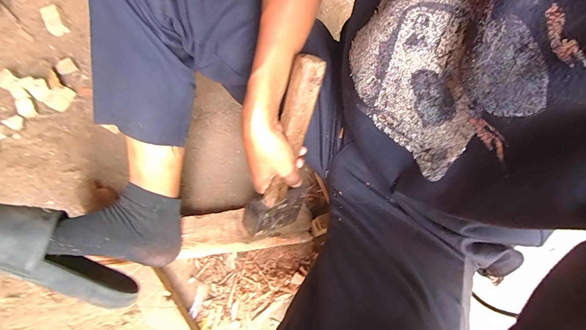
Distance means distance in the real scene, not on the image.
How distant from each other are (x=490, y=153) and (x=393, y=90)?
94mm

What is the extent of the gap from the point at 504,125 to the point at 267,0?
0.827 feet

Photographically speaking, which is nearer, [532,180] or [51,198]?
[532,180]

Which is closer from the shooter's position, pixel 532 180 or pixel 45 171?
pixel 532 180

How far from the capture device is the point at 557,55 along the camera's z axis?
153 mm

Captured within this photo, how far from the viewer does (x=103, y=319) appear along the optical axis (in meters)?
0.549

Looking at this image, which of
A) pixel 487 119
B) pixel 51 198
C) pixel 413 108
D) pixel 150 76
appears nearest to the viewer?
pixel 487 119

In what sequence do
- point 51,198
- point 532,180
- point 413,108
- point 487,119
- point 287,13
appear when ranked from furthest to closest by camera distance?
point 51,198
point 287,13
point 413,108
point 487,119
point 532,180

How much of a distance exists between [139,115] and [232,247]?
277 mm

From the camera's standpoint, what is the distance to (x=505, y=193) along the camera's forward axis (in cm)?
21.1

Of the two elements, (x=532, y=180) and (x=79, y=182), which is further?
(x=79, y=182)

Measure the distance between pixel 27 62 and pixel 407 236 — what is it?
960 mm

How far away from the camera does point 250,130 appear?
1.085 ft

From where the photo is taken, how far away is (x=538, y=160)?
0.595ft

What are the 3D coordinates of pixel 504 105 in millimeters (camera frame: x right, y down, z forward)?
(134, -37, 188)

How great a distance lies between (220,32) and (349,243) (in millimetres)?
288

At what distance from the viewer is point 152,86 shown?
0.386 m

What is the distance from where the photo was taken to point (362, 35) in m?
0.259

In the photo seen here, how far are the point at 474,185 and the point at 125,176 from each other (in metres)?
0.656

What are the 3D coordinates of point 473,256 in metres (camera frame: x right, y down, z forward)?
(0.175, 0.089, 0.289)

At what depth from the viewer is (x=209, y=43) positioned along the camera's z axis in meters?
0.360

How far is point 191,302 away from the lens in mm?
548

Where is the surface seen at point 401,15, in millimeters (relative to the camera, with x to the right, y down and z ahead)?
(78, -108, 214)
